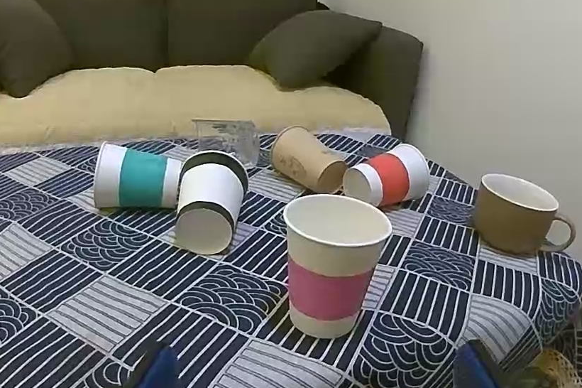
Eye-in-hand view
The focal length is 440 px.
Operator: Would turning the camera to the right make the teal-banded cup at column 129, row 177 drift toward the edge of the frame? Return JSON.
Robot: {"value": "yes"}
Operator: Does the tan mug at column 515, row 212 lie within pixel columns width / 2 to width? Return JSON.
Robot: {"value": "yes"}
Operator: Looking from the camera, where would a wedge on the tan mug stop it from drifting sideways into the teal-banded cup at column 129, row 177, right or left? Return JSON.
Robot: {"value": "left"}
